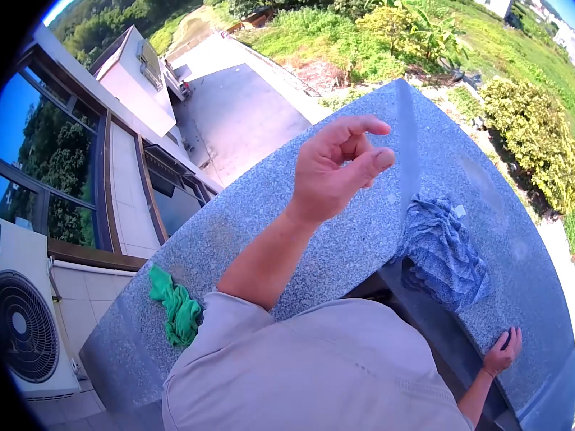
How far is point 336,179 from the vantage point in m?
0.20

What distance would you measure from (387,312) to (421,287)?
182 mm

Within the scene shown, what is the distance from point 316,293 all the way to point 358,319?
15.1cm

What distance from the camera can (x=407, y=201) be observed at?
1.579ft

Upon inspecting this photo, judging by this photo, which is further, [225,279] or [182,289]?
[182,289]

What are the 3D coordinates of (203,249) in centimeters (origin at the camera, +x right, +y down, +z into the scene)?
(-23.1, 9.1, 57.0)

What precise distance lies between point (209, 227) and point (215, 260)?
0.09 meters

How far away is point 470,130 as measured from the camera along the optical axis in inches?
232.83

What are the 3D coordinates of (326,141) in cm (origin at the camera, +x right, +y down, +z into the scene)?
(3.5, -7.1, 20.1)

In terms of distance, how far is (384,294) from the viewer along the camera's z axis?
1.21 metres

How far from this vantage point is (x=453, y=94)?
6.23 meters

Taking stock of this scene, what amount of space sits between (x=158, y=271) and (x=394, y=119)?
839mm

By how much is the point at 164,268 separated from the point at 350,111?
0.72m

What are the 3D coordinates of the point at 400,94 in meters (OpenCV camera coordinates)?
(0.345, -0.392, 0.559)

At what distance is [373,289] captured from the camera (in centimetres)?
121.8

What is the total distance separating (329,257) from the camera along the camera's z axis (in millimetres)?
494

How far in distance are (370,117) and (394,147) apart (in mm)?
409

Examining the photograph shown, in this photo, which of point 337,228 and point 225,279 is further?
point 337,228

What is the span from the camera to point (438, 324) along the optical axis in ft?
3.15

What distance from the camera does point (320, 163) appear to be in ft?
0.69
